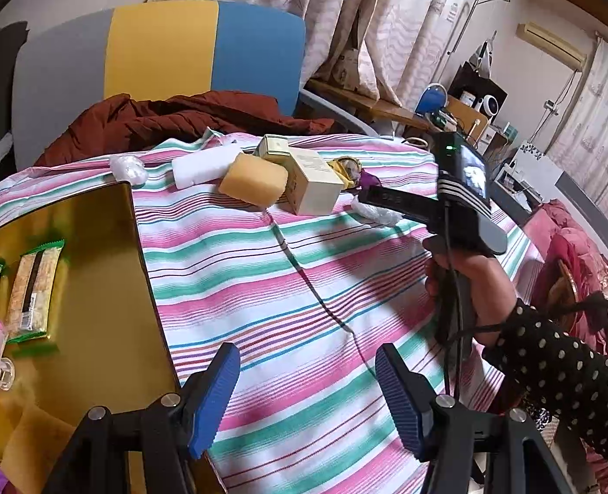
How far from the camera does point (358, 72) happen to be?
3.435ft

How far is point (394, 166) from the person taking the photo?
575 mm

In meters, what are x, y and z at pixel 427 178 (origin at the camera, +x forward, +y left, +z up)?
(0.595, -0.299, 0.175)

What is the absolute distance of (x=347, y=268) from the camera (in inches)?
11.18

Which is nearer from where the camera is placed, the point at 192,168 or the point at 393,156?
the point at 192,168

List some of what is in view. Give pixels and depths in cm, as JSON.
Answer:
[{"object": "gold tray", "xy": [129, 241], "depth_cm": 23.4}]

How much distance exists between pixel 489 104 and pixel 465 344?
2.662 metres

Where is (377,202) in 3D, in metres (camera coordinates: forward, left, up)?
(0.271, -0.076, 0.047)

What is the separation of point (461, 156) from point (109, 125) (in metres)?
0.592

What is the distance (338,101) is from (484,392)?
121.1 centimetres

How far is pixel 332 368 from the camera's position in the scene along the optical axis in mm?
194

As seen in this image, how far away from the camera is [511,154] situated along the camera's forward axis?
7.110 feet

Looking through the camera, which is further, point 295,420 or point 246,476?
point 295,420

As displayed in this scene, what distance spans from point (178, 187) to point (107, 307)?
0.176 meters

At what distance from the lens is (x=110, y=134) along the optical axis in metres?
0.391

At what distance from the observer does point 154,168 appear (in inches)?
13.47

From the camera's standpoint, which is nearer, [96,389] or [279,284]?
[96,389]

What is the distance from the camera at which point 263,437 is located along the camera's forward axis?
14.5 cm
